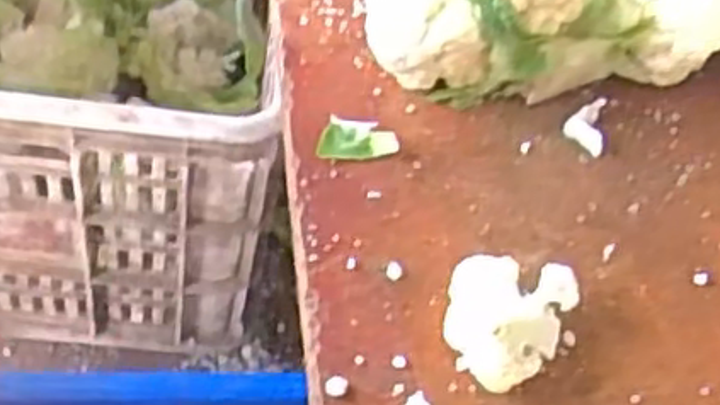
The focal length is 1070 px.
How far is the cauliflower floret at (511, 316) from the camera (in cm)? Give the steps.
Edge pixels: (507, 256), (507, 393)
Real size ≈ 5.7 cm
Size in the image = 393 − 256 = 137 px
Distance = focal length × real size / size in the image = 1070 × 5.7 / 137 = 44.5 cm
